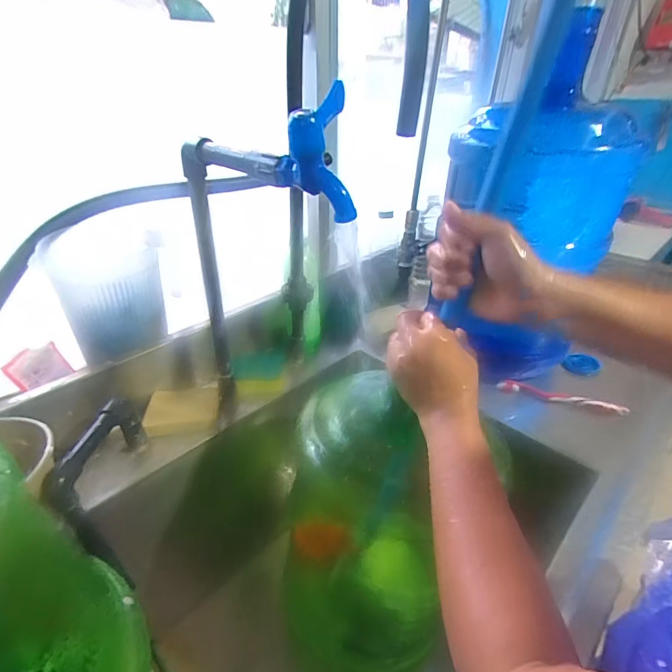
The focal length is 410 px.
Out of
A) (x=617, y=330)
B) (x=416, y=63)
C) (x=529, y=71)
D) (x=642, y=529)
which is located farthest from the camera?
(x=529, y=71)

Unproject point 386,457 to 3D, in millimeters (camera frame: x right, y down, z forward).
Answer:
(53, 129, 416)

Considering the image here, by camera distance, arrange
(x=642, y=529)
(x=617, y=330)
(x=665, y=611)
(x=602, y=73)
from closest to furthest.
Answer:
1. (x=665, y=611)
2. (x=617, y=330)
3. (x=642, y=529)
4. (x=602, y=73)

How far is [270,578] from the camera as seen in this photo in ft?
2.584

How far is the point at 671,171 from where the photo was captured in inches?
61.89

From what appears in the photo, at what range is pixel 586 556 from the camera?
42.3 centimetres

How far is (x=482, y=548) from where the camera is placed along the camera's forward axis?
279 mm

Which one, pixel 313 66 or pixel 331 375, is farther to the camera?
pixel 313 66

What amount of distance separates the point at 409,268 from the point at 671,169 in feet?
4.425

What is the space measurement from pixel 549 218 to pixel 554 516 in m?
0.428

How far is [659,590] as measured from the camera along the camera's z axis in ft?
0.684

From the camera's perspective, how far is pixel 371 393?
0.466m

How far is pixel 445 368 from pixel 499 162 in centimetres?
35.6

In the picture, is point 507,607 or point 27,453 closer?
point 507,607

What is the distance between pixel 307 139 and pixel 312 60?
0.554 meters

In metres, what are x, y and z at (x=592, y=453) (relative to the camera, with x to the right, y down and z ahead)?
(0.352, 0.166, 0.554)

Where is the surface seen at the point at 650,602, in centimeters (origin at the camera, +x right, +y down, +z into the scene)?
(16.8, 14.3, 20.7)

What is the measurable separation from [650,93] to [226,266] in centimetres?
168.8

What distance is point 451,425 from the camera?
1.196 feet

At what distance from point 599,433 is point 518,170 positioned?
1.284ft

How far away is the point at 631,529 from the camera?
0.448 meters

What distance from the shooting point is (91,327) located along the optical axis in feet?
1.780

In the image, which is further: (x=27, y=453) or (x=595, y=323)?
(x=27, y=453)
